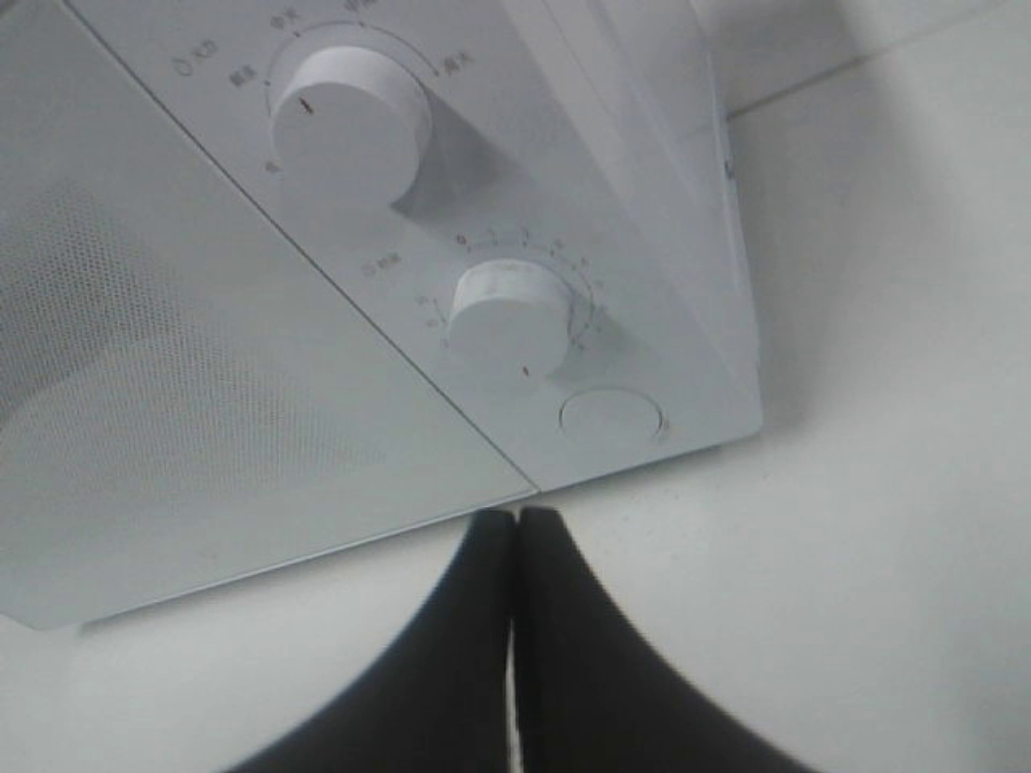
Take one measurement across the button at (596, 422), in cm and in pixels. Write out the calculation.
Physical size ~ 3.7 cm
Edge pixels: (559, 422), (664, 422)
Size in the image = 664 - 559 = 105 px
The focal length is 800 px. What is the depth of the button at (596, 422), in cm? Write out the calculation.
Depth = focal length * physical size / size in the image = 800 * 3.7 / 105 = 28.2 cm
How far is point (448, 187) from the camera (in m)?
0.220
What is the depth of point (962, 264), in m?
0.301
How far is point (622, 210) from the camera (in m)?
0.223
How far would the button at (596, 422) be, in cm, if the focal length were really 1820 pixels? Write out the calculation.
Depth = focal length * physical size / size in the image = 1820 * 3.7 / 105 = 64.1 cm
